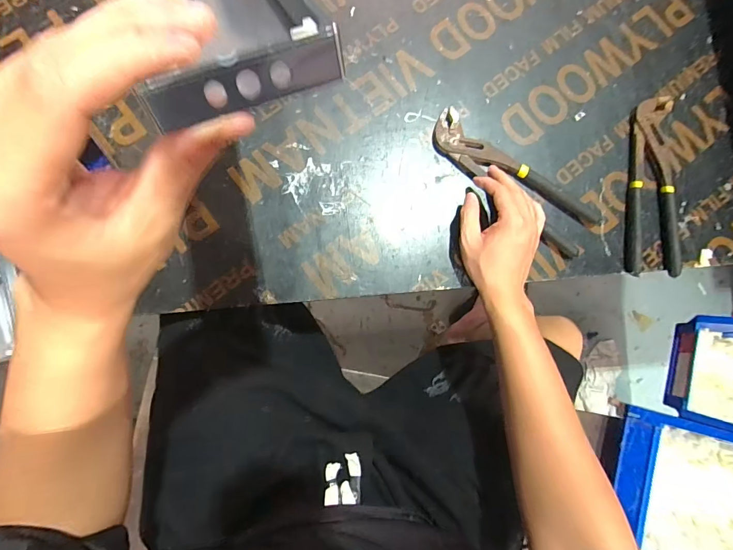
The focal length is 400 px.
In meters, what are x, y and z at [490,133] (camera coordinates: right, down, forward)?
(0.160, -0.183, 0.512)

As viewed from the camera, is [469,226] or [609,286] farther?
[609,286]

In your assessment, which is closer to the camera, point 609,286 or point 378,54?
point 378,54

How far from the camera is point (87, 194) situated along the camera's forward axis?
14.5 cm

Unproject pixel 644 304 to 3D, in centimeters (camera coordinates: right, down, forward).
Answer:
(84.3, 9.0, 120.1)

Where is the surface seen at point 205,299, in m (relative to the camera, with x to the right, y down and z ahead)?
(-0.191, 0.029, 0.469)

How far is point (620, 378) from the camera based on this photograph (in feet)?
3.90

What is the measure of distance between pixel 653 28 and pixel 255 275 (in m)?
0.64

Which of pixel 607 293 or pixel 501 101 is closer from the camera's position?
pixel 501 101

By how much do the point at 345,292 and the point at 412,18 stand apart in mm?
378

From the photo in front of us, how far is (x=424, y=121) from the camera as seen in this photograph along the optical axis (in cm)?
51.0

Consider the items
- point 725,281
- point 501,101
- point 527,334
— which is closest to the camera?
point 527,334

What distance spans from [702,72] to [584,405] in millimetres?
937

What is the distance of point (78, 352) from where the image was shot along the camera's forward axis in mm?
200

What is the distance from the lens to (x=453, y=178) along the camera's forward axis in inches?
19.84

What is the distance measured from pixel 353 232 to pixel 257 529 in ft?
1.08

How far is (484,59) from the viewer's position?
1.736 ft

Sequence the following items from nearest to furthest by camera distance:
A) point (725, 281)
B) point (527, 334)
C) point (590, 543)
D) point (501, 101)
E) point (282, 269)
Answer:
point (590, 543) < point (527, 334) < point (282, 269) < point (501, 101) < point (725, 281)

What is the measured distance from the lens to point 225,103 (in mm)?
136

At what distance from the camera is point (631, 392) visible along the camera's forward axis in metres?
1.16

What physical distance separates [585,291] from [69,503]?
1.31 metres

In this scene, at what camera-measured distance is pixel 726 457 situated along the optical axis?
1.865ft

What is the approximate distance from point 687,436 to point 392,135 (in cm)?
60.2
